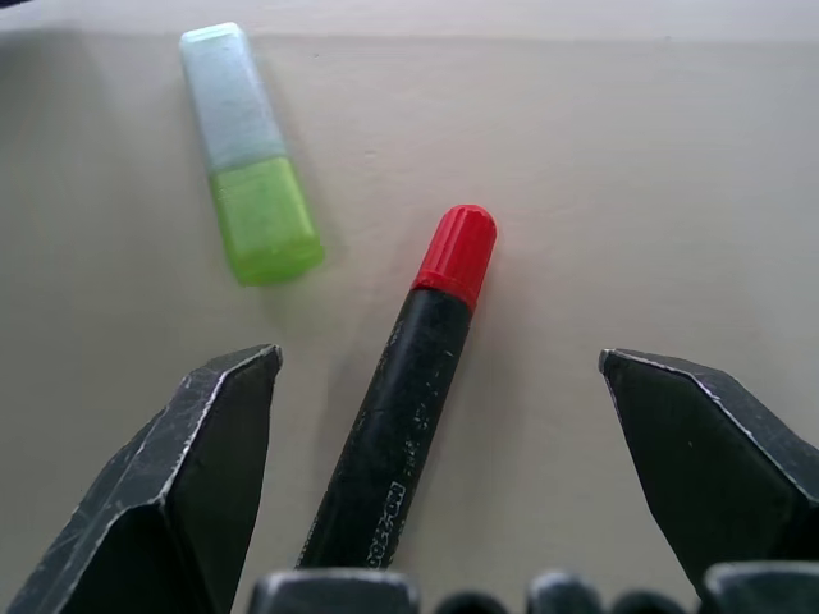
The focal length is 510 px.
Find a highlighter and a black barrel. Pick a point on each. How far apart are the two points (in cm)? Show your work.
Highlighter: at (250, 152), depth ≈ 15.4 cm
Black barrel: at (396, 421), depth ≈ 11.7 cm
Offset in the image plane ≈ 8.6 cm
Depth offset = 15.4 - 11.7 = 3.7 cm
Straight-line distance = √(offset in the image plane² + depth offset²) = √(8.6² + 3.7²) = 9.4 cm
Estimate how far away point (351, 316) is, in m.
0.140
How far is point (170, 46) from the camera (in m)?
0.188
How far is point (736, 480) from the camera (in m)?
0.065
